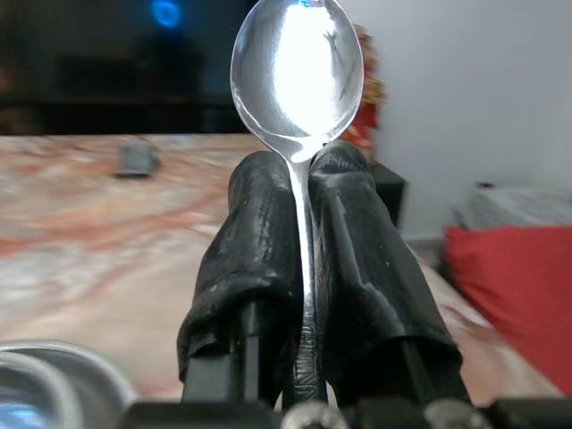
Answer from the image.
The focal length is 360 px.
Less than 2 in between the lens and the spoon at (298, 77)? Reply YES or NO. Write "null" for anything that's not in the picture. NO
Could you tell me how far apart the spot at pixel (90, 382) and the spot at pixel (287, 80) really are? 8.1 in
